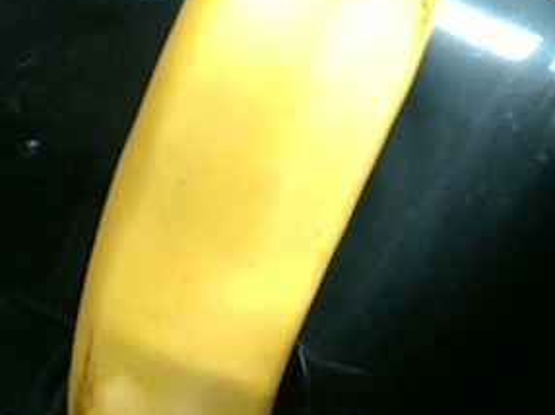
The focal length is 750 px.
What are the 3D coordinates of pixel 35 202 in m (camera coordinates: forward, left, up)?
(0.194, 0.063, 0.001)

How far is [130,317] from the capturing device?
0.399 feet

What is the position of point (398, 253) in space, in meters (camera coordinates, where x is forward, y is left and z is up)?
(0.207, -0.032, -0.012)

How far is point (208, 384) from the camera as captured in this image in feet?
0.405

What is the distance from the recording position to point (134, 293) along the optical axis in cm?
12.1

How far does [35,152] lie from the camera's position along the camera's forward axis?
189 millimetres

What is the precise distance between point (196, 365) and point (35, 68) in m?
0.097

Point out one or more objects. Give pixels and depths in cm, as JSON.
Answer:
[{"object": "banana", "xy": [255, 206], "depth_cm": 11.3}]

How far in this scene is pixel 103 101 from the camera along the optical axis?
0.612 feet

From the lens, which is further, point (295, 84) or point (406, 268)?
point (406, 268)

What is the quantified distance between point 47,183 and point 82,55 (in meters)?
0.035

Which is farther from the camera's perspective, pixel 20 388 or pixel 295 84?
pixel 20 388

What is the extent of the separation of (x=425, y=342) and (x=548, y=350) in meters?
0.034

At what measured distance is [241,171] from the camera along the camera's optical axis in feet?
0.366

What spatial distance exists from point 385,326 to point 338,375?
0.019 metres

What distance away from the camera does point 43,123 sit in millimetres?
187

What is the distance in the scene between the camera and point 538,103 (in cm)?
19.6

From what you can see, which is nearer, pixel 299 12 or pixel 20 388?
pixel 299 12
